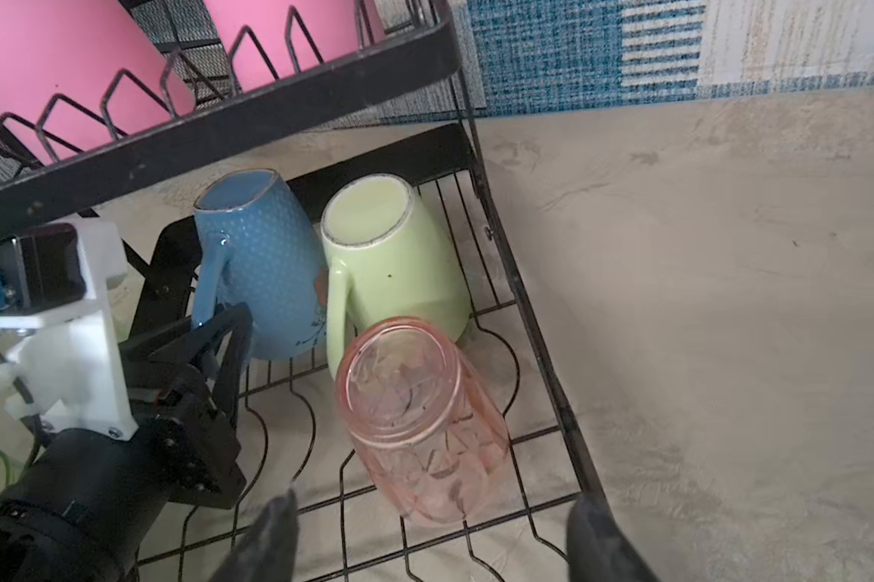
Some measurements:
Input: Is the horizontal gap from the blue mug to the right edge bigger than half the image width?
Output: yes
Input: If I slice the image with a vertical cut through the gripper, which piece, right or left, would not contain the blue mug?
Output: right
